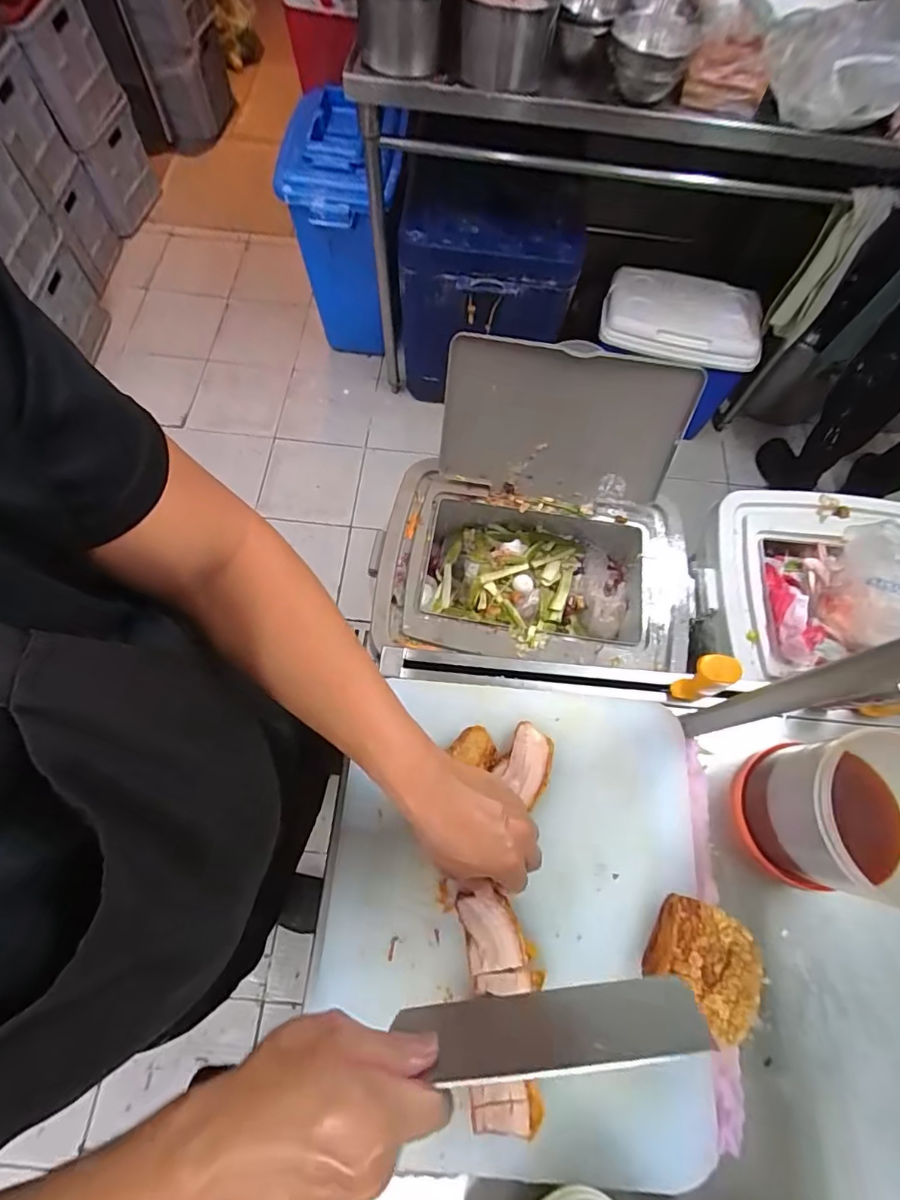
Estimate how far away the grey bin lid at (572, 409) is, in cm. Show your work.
Edges: (444, 389), (689, 421)
True size ≈ 37.5 cm
Size in the image = √((689 - 444)² + (421 - 389)²) = 247 px
Focal length ≈ 520 px
Depth = focal length × true size / size in the image = 520 × 37.5 / 247 = 78.9 cm
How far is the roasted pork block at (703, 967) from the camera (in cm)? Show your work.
Edges: (656, 919), (759, 1016)
True size ≈ 12.1 cm
Size in the image = √((759 - 656)² + (1016 - 919)²) = 141 px
Depth = focal length × true size / size in the image = 520 × 12.1 / 141 = 44.6 cm
